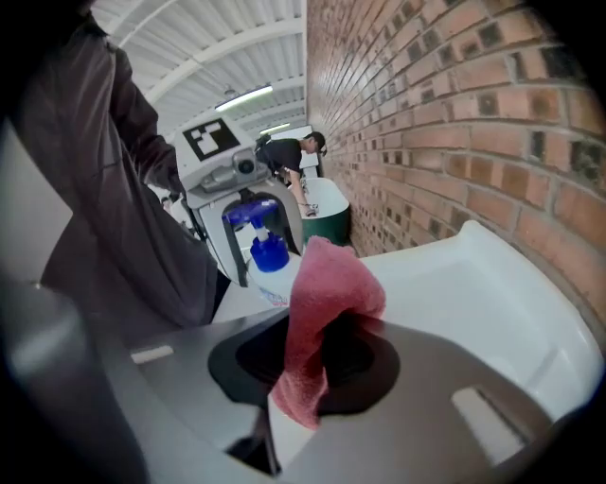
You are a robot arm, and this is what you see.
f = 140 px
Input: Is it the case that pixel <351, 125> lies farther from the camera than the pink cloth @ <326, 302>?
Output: yes
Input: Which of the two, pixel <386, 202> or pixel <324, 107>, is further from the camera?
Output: pixel <324, 107>
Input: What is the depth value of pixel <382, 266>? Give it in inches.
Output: 8.7
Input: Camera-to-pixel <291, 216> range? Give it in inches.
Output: 6.1
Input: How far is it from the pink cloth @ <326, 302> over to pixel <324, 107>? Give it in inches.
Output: 77.5
